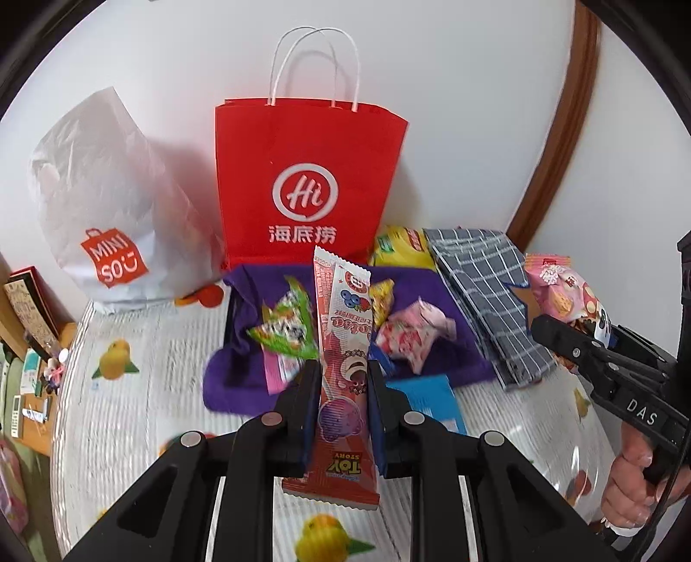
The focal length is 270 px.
does the surface at x=506, y=159 sit further than 200 millimeters away from the lens
Reply YES or NO.
YES
How far is the surface at x=506, y=159 from the surface at x=397, y=147?
361 millimeters
Is the distance from the camera to the surface at x=509, y=116 smaller than the distance from the camera to the surface at x=336, y=165? Reply YES or NO.
NO
